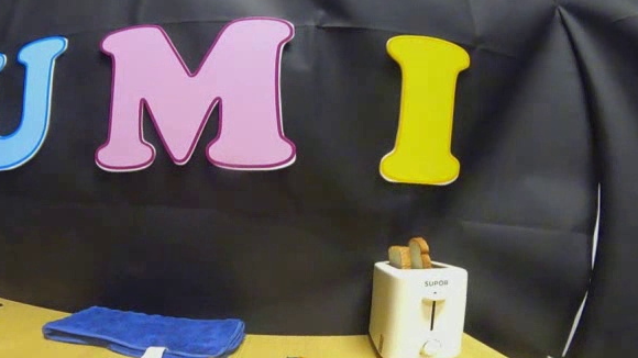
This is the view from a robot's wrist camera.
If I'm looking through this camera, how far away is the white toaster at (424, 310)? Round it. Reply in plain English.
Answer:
The estimated depth of the white toaster at (424, 310) from the camera is 44 centimetres.
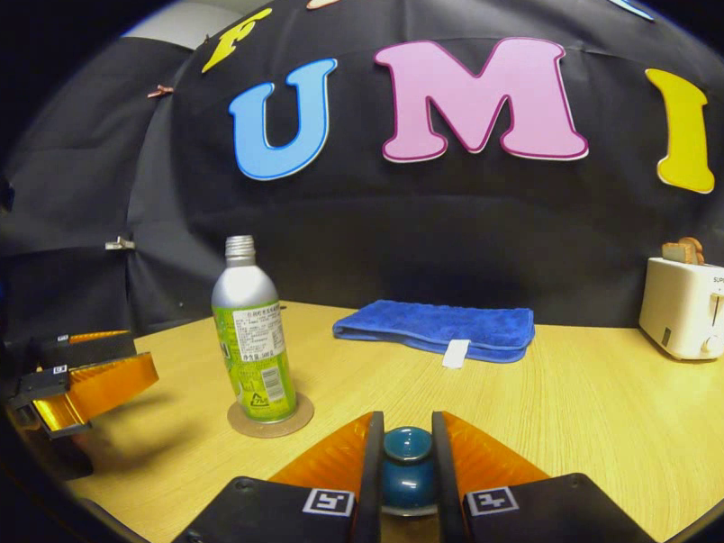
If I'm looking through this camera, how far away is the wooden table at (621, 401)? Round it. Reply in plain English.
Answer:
The estimated depth of the wooden table at (621, 401) from the camera is 19 centimetres.
